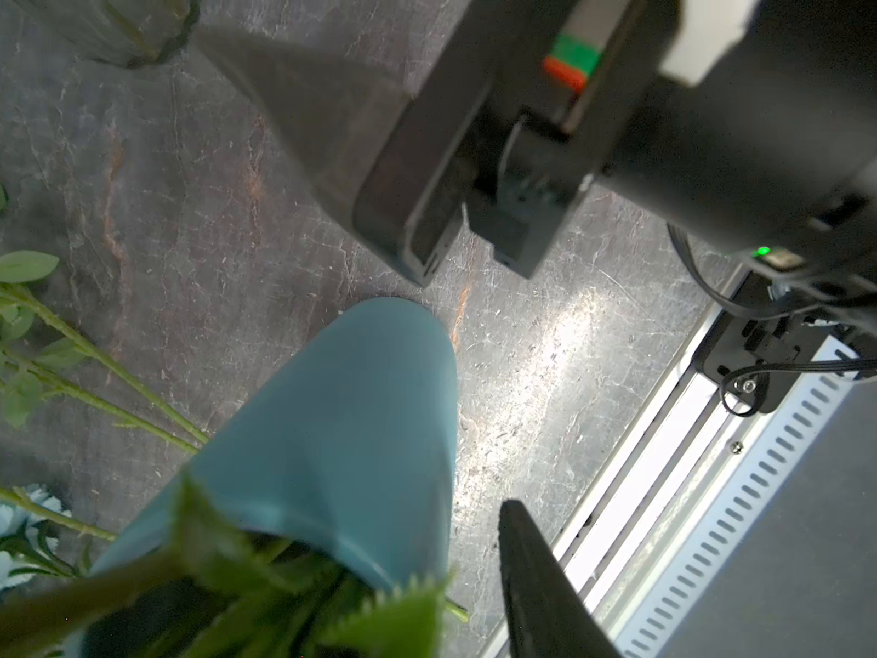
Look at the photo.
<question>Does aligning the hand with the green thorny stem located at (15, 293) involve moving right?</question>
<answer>No</answer>
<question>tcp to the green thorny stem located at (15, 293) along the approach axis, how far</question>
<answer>It's 15.3 cm.</answer>
